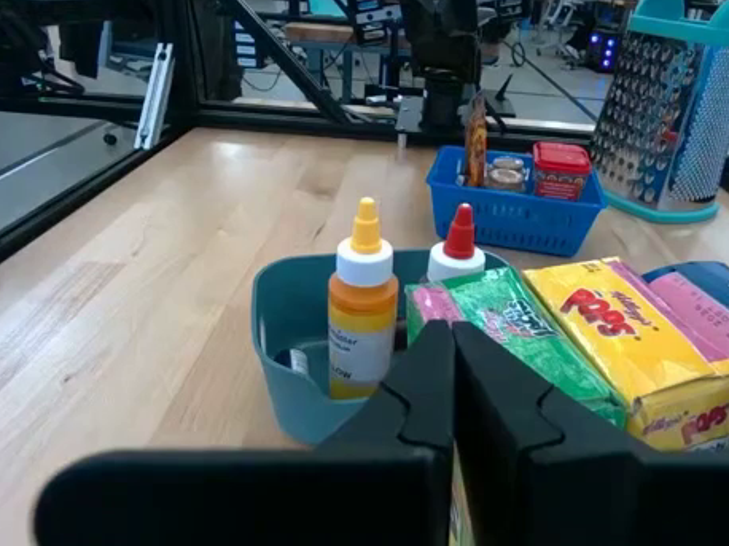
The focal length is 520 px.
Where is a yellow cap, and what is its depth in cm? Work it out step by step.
Location: (366, 244)
Endpoints: (366, 198), (366, 253)
Span in pixels = 253 - 198 = 55 px
Actual span ~ 2.6 cm
Depth = focal length * actual span / span in pixels = 520 * 2.6 / 55 = 24.6 cm
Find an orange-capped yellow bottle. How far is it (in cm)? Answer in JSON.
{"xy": [363, 282], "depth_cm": 24.9}
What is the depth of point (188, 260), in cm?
41.7
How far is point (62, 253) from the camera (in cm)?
41.5
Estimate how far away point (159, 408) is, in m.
0.282
